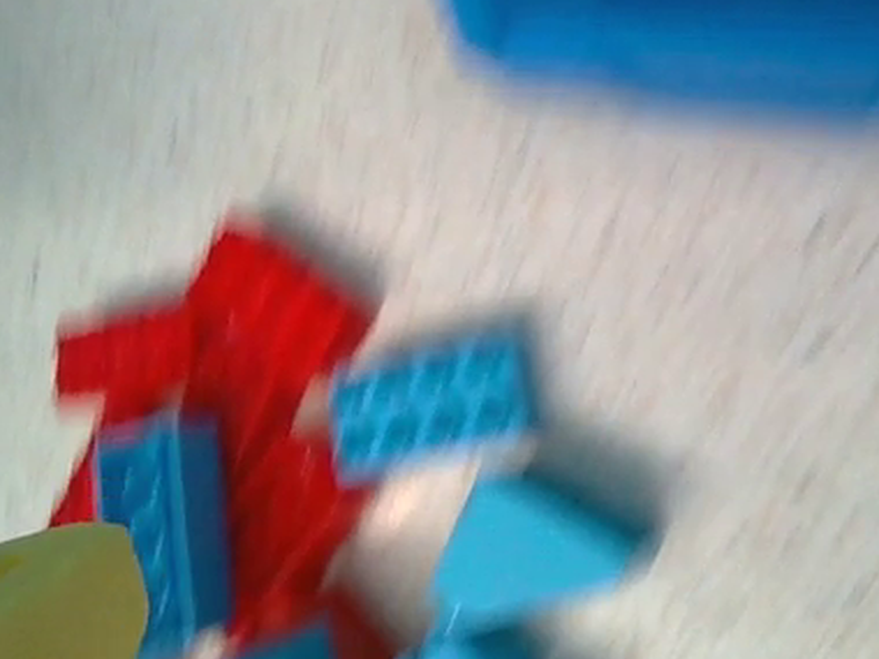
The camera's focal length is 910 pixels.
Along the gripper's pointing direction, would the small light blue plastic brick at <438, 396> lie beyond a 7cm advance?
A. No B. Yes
B
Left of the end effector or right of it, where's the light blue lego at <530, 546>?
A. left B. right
A
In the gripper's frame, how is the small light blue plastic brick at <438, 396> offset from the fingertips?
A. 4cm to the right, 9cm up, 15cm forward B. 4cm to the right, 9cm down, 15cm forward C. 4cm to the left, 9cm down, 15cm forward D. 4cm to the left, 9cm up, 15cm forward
C
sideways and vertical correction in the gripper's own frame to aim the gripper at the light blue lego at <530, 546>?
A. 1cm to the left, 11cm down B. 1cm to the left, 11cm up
A
